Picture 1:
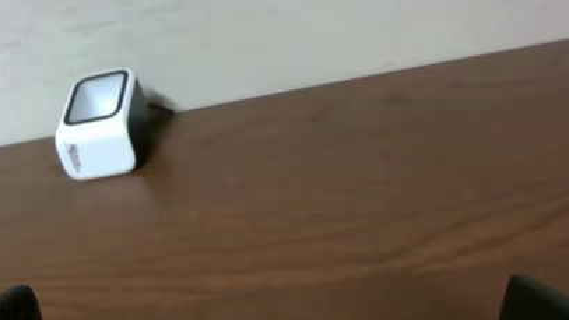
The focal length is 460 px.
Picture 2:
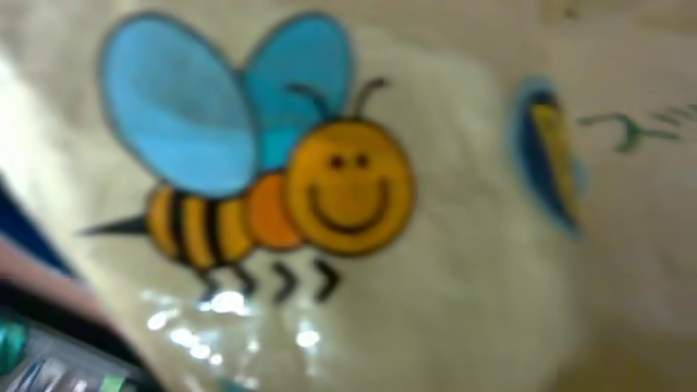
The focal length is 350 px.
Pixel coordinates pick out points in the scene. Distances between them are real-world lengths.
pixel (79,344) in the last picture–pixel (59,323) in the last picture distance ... 21 mm
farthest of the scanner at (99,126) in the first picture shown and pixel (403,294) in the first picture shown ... the scanner at (99,126) in the first picture shown
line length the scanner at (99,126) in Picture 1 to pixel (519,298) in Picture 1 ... 460 mm
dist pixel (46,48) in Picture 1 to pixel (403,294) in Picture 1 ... 530 mm
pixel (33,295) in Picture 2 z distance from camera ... 254 mm
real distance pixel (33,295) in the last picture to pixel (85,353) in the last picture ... 58 mm
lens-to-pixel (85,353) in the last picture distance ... 250 mm
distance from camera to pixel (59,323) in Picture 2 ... 249 mm
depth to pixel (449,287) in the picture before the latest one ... 289 mm
